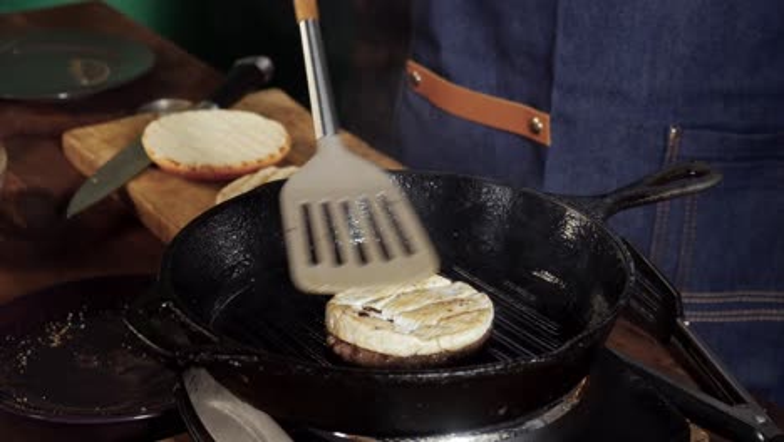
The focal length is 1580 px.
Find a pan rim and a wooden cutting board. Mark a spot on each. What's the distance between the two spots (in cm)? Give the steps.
Pan rim: at (407, 374), depth ≈ 85.5 cm
Wooden cutting board: at (180, 193), depth ≈ 137.8 cm
Difference across the image ≈ 22.1 cm
Depth difference = 137.8 − 85.5 = 52.3 cm
Straight-line distance = √(difference across the image² + depth difference²) = √(22.1² + 52.3²) = 56.8 cm
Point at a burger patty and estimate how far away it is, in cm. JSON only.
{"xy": [409, 323], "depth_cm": 97.5}
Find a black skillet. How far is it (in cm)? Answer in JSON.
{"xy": [471, 243], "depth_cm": 109.3}
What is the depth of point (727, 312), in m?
1.476
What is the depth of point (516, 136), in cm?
150.3
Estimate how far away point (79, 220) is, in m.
1.350
